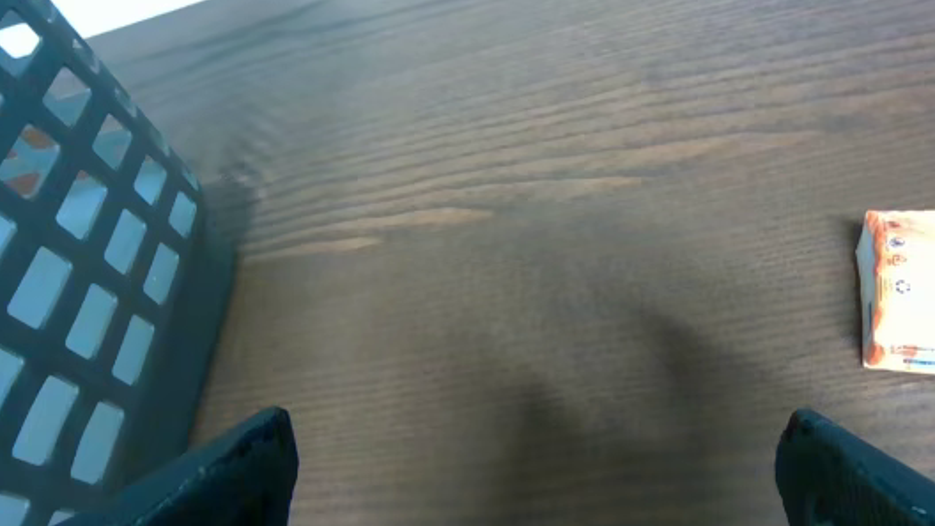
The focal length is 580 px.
So how far away from us is the grey basket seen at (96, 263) in this picture? Roughly is fine.
About 207mm.

Give me the side offset to the grey basket, measured from the fingertips. Roughly is fine.
Left by 157mm.

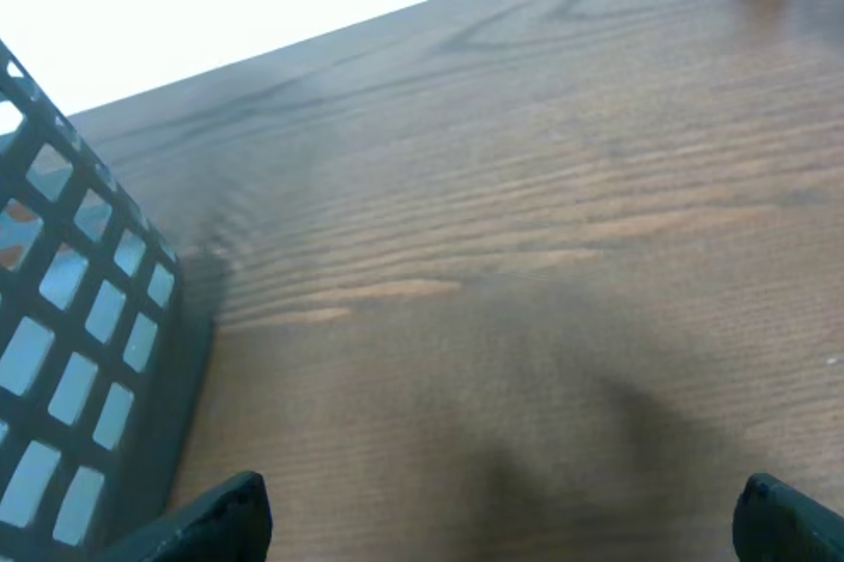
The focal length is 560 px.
So how far away from us is the grey basket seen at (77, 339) in this picture? Roughly is fine.
About 207mm.

Give me the side offset to the grey basket, measured from the fingertips. Roughly is fine.
Left by 157mm.

